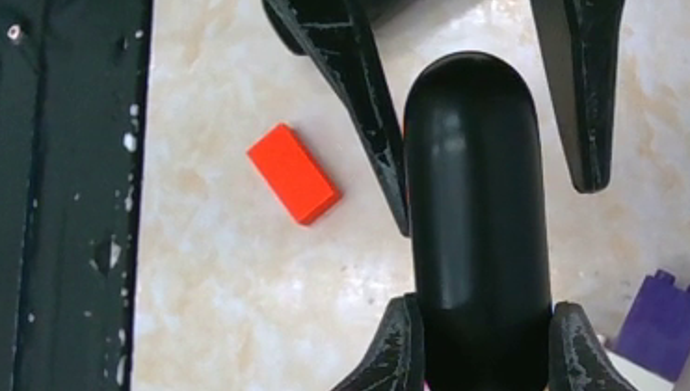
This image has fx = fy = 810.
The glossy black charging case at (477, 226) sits 132 mm from the camera.
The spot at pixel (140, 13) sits 498 mm from the camera.
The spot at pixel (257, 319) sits 440 mm from the camera.
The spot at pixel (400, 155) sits 159 mm from the camera.
